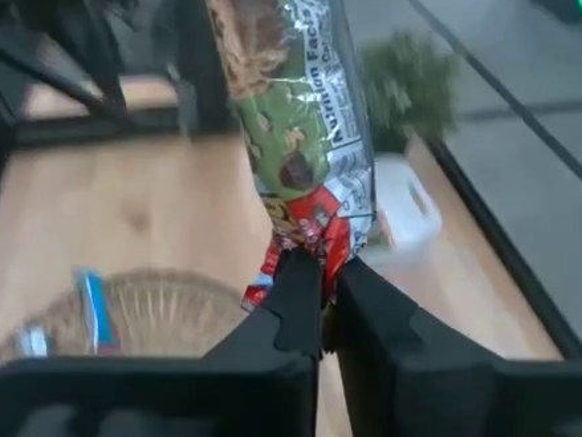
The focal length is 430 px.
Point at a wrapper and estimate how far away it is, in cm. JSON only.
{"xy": [275, 5], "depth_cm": 9.2}
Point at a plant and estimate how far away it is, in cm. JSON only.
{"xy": [407, 72], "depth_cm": 56.7}
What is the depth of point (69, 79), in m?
0.67
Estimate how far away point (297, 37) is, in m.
0.09
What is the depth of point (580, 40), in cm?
294.8
